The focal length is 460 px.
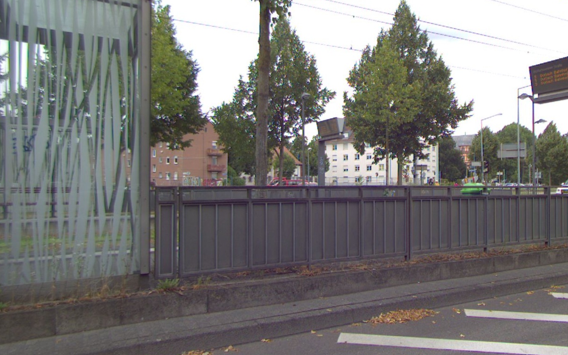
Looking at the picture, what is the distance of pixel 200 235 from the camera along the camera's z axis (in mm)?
4756

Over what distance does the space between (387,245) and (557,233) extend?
3.46 m

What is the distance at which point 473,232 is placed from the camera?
6230 mm

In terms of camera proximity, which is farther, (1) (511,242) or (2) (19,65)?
(1) (511,242)

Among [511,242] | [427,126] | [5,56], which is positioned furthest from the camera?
[427,126]

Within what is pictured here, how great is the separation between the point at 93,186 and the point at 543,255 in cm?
619

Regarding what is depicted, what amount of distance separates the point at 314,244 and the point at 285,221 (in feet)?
1.52

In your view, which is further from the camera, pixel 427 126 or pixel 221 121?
pixel 427 126

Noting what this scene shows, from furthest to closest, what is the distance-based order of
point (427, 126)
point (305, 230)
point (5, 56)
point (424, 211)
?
point (427, 126) → point (424, 211) → point (305, 230) → point (5, 56)

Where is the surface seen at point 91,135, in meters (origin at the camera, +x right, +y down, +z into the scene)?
(-1.69, -0.37, 4.38)

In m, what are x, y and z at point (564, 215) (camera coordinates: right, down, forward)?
(4.66, 0.62, 7.10)

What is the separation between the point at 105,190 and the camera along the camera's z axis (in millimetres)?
4494

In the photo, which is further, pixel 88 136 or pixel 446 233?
pixel 446 233

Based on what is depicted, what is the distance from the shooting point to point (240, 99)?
2968cm

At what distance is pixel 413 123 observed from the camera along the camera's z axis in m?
35.8

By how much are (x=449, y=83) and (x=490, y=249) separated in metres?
32.7

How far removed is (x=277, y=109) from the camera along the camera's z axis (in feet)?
101

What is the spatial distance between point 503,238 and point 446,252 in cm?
111

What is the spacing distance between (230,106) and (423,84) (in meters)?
13.5

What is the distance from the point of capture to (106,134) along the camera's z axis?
14.6 feet

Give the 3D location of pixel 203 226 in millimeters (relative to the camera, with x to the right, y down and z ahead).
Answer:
(-795, 475, 4798)

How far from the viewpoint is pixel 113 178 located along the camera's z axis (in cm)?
446

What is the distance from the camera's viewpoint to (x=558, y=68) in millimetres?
8795
